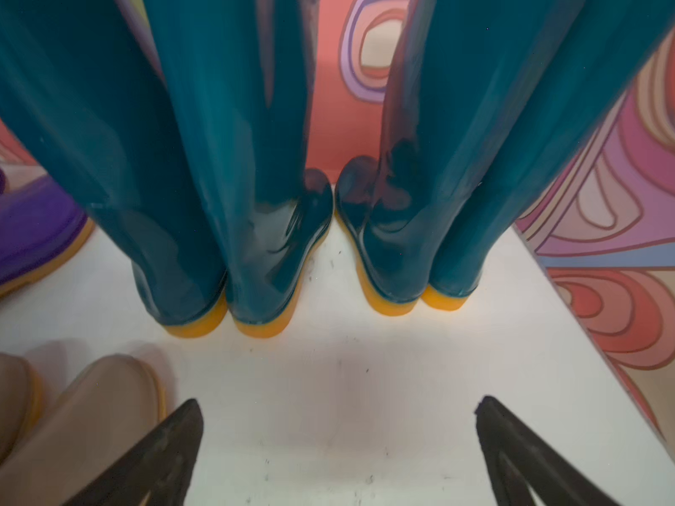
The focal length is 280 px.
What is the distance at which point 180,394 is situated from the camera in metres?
0.234

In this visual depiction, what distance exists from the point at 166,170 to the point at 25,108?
58 mm

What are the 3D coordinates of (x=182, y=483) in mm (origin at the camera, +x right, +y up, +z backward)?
(-46, -63, -84)

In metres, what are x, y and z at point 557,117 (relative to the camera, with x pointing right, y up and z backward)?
(0.124, 0.072, -0.158)

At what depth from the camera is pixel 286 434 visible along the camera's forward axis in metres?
0.221

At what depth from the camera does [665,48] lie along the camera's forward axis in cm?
29.5

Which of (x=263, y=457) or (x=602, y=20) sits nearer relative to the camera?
(x=602, y=20)

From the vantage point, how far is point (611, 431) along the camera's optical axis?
0.242 meters

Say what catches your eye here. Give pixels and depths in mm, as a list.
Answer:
- teal boots (257, 176): 149 mm

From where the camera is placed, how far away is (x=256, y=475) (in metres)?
0.203

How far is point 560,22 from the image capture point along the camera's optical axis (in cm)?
11.6

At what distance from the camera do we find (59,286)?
0.291 metres

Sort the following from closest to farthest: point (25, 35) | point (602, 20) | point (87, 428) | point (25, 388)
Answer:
point (25, 35), point (602, 20), point (87, 428), point (25, 388)

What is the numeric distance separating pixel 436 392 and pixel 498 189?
170 mm

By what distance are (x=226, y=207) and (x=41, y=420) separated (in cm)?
17.1

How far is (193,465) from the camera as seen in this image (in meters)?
0.091

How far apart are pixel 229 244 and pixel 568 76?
0.685 feet

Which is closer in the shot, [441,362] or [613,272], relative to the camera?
[441,362]
